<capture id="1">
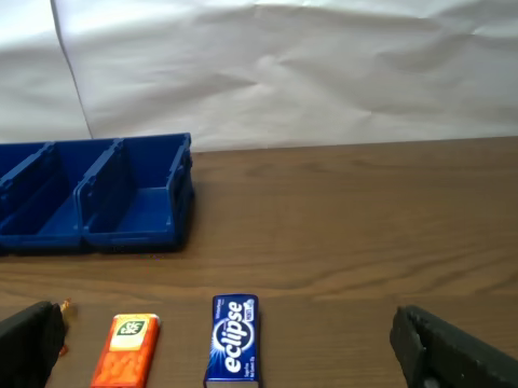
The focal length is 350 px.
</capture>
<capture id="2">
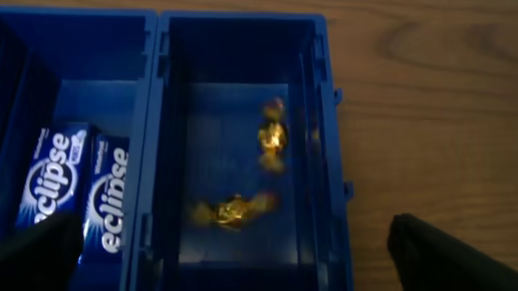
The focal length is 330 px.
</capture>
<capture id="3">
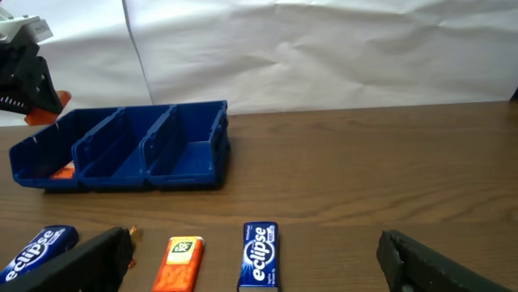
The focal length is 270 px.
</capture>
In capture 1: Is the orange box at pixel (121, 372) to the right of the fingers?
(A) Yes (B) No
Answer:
(B)
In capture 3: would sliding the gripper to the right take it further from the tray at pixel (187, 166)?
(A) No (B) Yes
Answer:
(B)
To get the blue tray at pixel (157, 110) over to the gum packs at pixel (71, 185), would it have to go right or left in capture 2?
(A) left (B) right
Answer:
(A)
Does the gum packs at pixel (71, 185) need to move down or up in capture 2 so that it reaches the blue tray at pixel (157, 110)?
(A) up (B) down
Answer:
(A)
